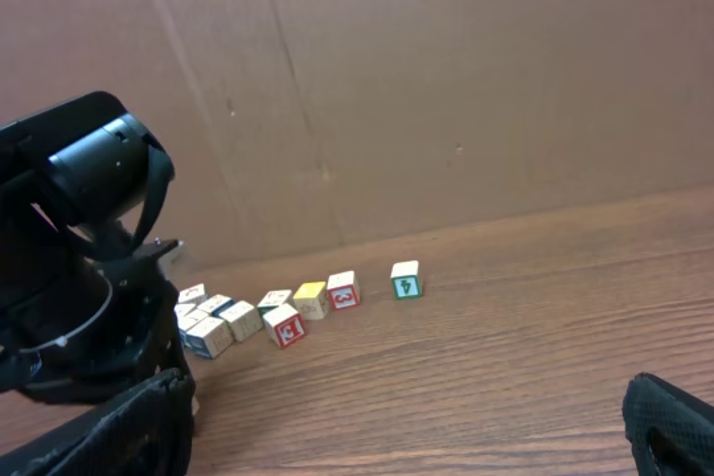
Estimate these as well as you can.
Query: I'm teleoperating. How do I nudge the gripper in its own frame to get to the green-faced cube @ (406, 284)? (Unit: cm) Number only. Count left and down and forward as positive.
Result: 1.7, 17.6, 34.0
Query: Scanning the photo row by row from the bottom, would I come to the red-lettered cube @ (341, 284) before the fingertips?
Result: No
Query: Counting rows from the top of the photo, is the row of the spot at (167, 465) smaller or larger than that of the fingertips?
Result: Larger
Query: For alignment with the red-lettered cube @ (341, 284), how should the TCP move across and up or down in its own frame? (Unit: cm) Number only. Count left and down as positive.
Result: 8.9, 17.8
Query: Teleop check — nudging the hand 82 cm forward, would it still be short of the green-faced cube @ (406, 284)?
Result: No
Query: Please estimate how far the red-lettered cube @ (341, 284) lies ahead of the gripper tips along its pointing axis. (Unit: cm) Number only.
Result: 34.2
